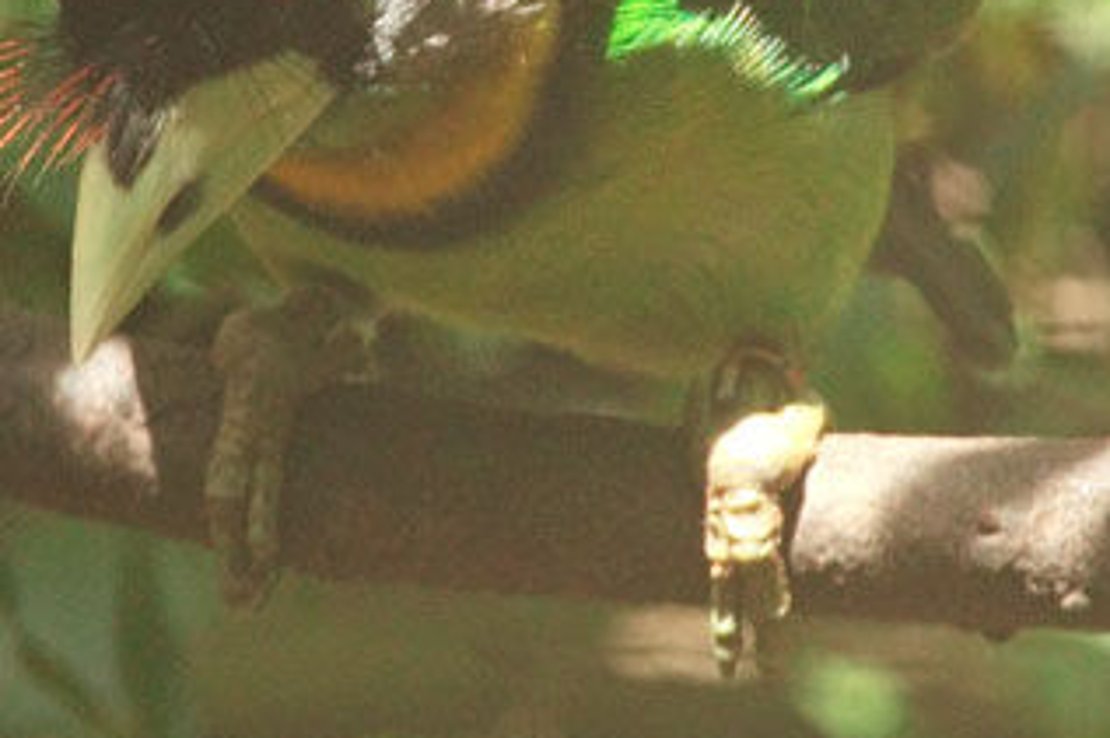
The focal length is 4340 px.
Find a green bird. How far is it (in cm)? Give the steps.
Pixel: (509, 1)
Edge pixels: (57, 1), (971, 1)
Size in pixels = 971 - 57 = 914 px
Actual size: about 9.0 cm
Depth = focal length * actual size / size in pixels = 4340 * 9.0 / 914 = 42.7 cm
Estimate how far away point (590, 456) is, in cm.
42.4
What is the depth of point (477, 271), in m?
0.440
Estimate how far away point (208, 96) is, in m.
0.398
